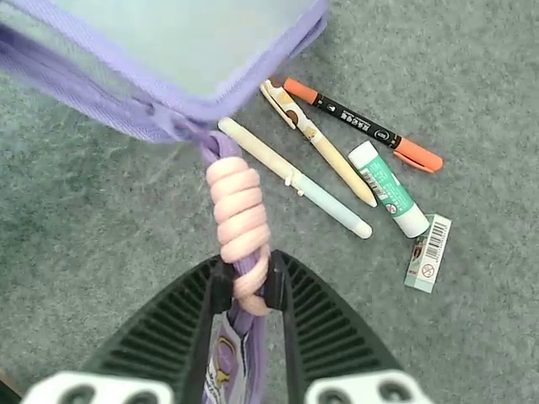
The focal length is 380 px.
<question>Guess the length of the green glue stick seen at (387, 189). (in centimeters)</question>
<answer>I'd guess 8.2 cm.</answer>
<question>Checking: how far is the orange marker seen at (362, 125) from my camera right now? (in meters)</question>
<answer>Its depth is about 0.291 m.</answer>
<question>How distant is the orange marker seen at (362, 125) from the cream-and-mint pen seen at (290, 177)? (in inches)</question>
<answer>Roughly 2.8 in.</answer>
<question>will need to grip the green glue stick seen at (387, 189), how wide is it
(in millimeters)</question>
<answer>Around 20 mm, I'd say.</answer>
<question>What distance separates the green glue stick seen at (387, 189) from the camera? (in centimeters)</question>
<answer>Somewhere near 28.4 cm.</answer>
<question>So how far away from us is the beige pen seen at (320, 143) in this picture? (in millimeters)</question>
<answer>I'd estimate 284 mm.</answer>
